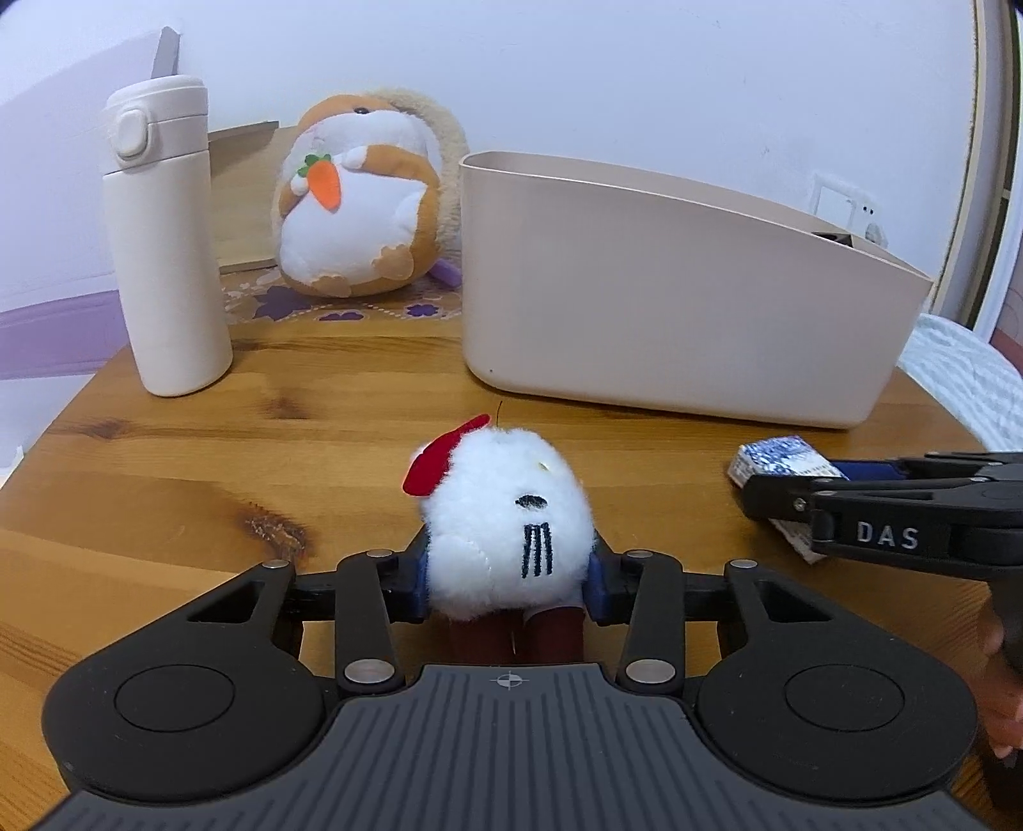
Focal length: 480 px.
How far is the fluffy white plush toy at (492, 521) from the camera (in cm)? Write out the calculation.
Real size ≈ 4.8 cm
Edge pixels: (421, 512), (595, 534)
Apparent size = √((595 − 421)² + (534 − 512)²) = 175 px
Depth = focal length × real size ÷ apparent size = 480 × 4.8 ÷ 175 = 13.2 cm
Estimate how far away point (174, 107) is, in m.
0.150
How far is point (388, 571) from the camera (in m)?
0.104
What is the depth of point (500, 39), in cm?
37.6
